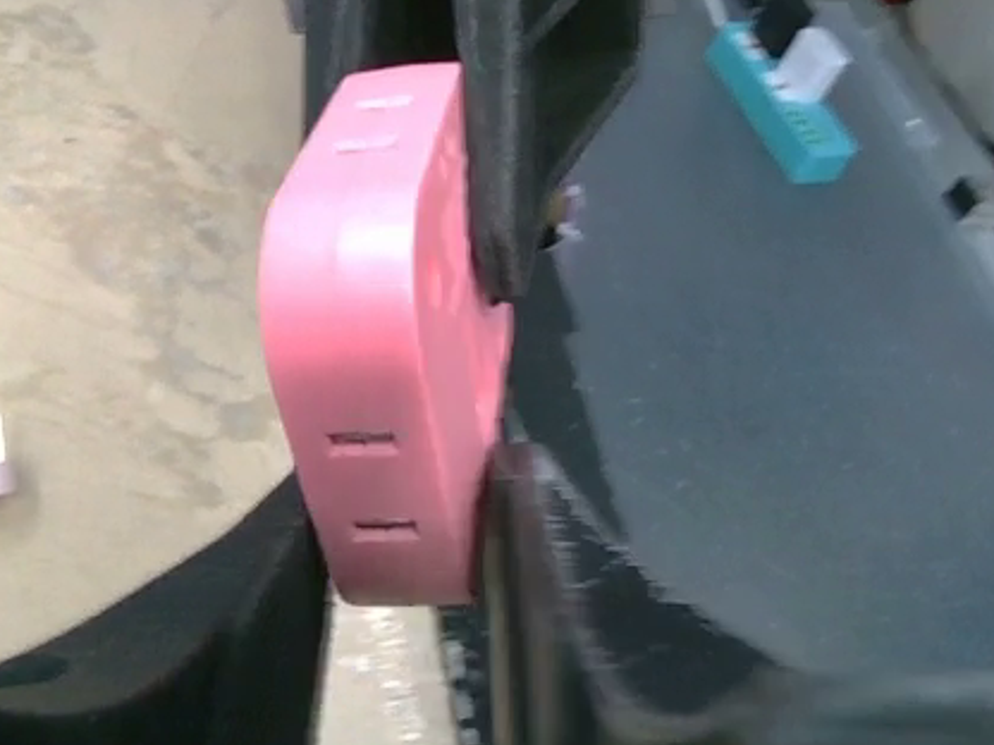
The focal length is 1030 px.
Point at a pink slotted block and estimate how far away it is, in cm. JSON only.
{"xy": [385, 337], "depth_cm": 10.3}
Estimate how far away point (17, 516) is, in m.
0.474
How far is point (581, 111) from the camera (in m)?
0.178
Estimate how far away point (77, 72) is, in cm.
66.6
